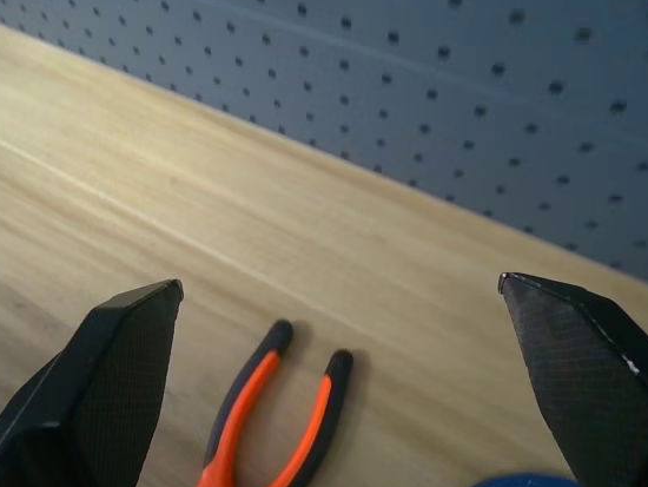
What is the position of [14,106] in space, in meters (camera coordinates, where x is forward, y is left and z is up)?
(0.349, 0.240, 0.106)

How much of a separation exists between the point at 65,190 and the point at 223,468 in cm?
21.4

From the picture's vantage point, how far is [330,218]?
11.50 inches

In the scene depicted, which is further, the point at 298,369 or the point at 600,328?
the point at 298,369

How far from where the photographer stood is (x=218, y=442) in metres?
0.215

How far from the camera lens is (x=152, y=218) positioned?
29.4cm

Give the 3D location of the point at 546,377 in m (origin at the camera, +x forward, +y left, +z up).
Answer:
(0.089, -0.042, -0.025)

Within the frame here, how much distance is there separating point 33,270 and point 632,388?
0.308 m

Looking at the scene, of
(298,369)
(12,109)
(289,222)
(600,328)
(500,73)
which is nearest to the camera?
(600,328)

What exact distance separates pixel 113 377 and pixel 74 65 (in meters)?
0.381

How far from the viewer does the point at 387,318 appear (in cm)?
26.0

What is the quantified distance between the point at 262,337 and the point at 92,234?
0.132 metres

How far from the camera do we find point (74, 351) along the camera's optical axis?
67mm

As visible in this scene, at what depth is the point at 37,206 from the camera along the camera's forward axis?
0.302 meters

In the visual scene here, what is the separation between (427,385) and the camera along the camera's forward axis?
0.242 metres

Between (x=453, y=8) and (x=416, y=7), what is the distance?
1.5 centimetres

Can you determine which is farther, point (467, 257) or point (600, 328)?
point (467, 257)

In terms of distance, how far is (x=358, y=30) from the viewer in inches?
8.56

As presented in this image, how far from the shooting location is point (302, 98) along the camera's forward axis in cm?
27.6

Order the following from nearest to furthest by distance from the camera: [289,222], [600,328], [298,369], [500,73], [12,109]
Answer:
1. [600,328]
2. [500,73]
3. [298,369]
4. [289,222]
5. [12,109]

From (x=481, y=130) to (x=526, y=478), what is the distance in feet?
0.545

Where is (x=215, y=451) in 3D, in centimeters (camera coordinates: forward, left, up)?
(21.3, 5.1, -9.7)

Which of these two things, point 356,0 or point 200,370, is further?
point 200,370
